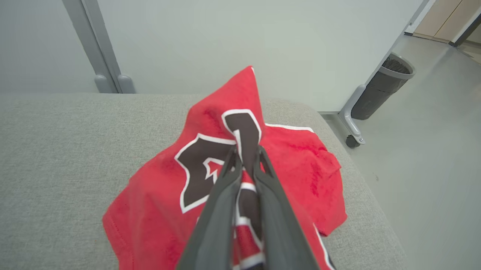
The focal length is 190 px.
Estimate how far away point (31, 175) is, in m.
0.217
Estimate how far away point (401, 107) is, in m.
1.181
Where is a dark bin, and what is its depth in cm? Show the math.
Position in the image: (376, 93)
Edge pixels: (360, 119), (405, 60)
Size in the image = sqrt((405 - 360)^2 + (119 - 60)^2) = 74 px
Physical size: about 35.9 cm
Distance = focal length * physical size / size in the image = 190 * 35.9 / 74 = 92.2 cm
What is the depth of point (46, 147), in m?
0.244
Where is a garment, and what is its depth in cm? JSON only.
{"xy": [152, 214], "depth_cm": 13.3}
